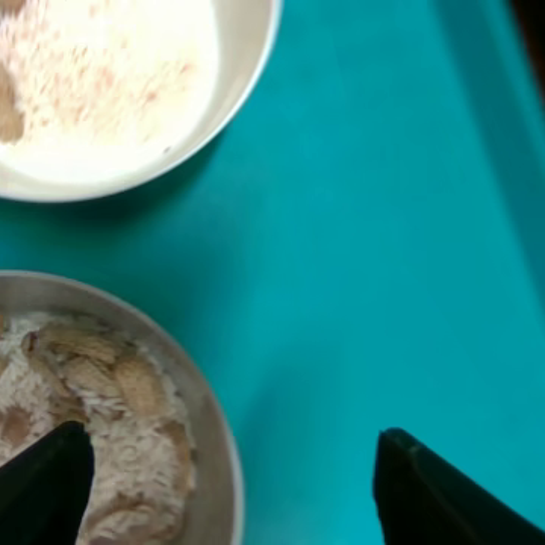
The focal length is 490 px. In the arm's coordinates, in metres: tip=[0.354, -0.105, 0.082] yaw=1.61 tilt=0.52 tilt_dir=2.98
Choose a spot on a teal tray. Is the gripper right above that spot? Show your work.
Teal tray: at (356, 256)
Spot straight below the gripper: (212, 398)
Error right in the image ≈ 0.055 m
Error up in the image ≈ 0.045 m
Image right, in the arm's axes = (cos(yaw), sin(yaw)) = (cos(1.61), sin(1.61)) = (-0.039, 0.999)
Image up, in the arm's axes = (-sin(yaw), cos(yaw)) = (-0.999, -0.039)
Move = error right · image right + error up · image up = 0.055 · (-0.039, 0.999) + 0.045 · (-0.999, -0.039) = (-0.047, 0.053) m
Goal = tip + move = (0.354, -0.105) + (-0.047, 0.053) = (0.307, -0.052) m
Length of the move = √((-0.047)² + 0.053²) = 0.071 m
Lined up (within 0.02 m)? 0.071 ≥ 0.02, so no
